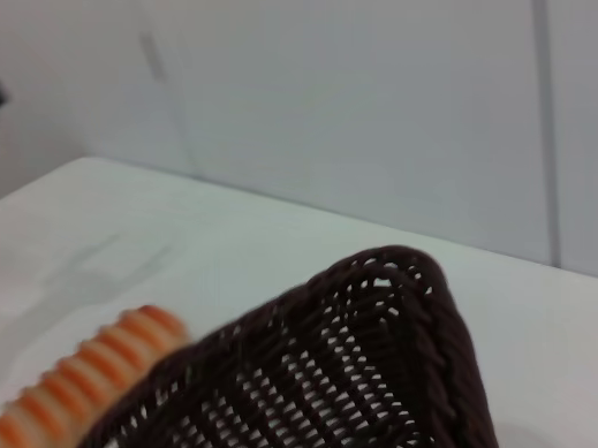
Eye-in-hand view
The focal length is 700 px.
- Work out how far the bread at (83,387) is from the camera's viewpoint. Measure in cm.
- About 47.1 cm
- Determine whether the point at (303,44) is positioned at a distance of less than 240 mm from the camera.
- No
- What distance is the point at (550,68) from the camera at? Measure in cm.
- About 43.0 cm
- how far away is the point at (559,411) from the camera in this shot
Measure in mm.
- About 408 mm
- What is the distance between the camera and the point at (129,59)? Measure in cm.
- About 72.8 cm
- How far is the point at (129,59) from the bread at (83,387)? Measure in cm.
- About 38.2 cm
